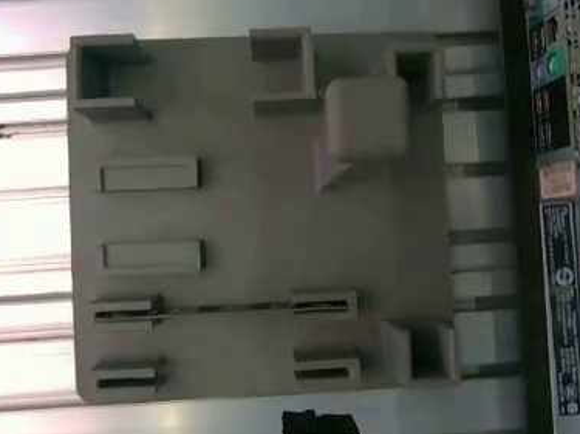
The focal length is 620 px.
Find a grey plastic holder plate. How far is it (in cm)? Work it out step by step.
Pixel: (235, 275)
Edge pixels: (71, 221), (444, 204)
Size in pixels = √((444 - 71)² + (221 - 204)²) = 373 px
True size ≈ 21.3 cm
Distance = focal length × true size / size in pixels = 620 × 21.3 / 373 = 35.4 cm
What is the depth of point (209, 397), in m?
0.349
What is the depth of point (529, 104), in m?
0.346
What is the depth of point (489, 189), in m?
0.361
